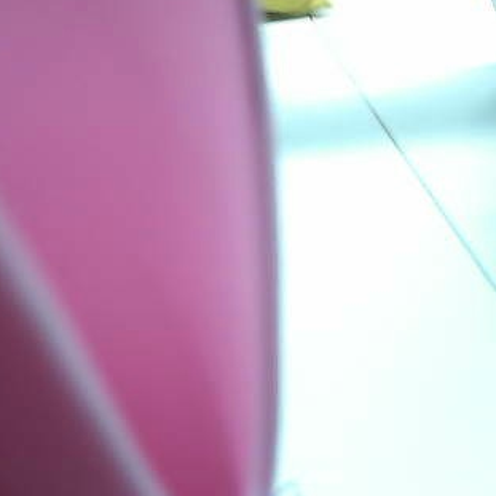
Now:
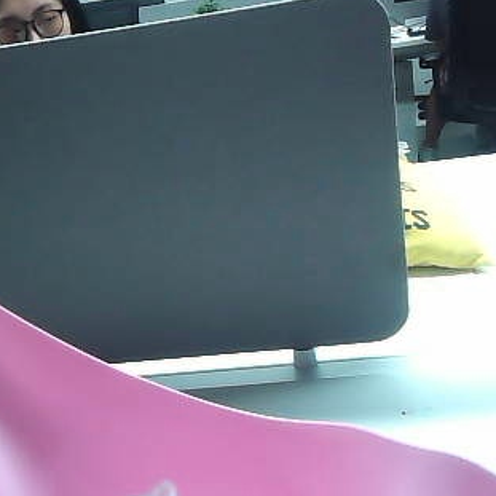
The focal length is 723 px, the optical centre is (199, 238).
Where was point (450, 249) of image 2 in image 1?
out of view
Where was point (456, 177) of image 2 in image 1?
out of view
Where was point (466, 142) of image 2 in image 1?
out of view
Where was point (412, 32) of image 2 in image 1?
out of view
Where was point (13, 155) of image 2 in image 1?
out of view
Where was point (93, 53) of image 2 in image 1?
out of view
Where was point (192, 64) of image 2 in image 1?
out of view
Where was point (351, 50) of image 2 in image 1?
out of view
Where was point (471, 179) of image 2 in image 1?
out of view
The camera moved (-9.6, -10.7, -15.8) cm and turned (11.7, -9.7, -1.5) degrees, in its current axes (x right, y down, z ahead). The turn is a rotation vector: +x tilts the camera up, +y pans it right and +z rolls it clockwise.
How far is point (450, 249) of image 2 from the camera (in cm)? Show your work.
Match in image 1: out of view, so can't triangulate
Depth ≈ 86.4 cm
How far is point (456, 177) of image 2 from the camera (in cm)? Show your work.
Match in image 1: out of view, so can't triangulate
Depth ≈ 122.7 cm
